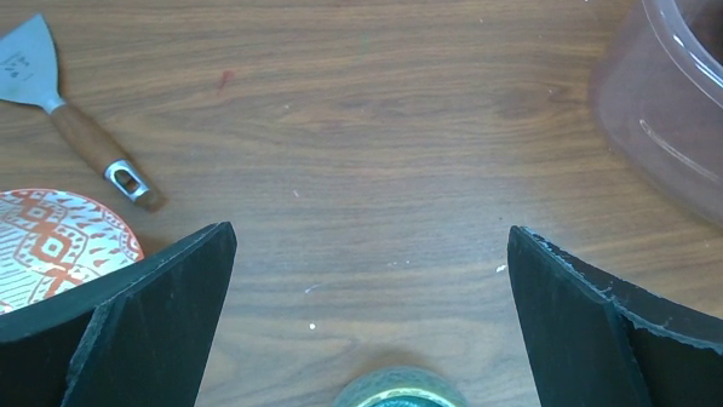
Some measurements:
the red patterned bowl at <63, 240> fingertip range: 26.6 centimetres
